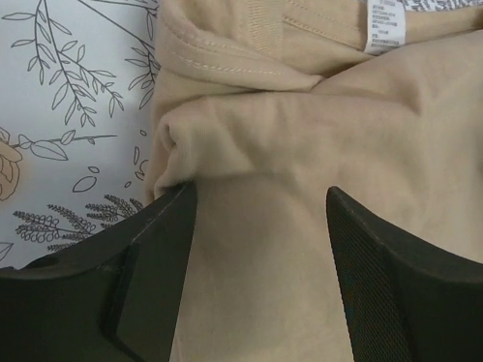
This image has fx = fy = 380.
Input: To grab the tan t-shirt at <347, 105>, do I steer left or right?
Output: right
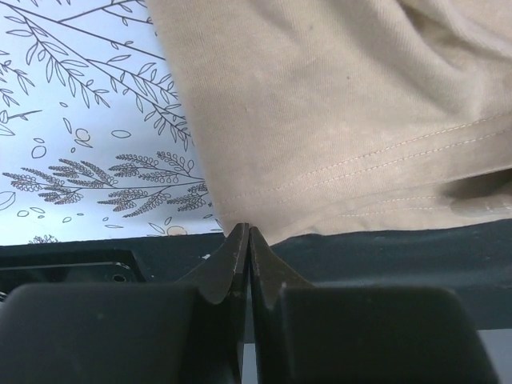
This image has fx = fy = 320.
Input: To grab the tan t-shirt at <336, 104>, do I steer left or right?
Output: right
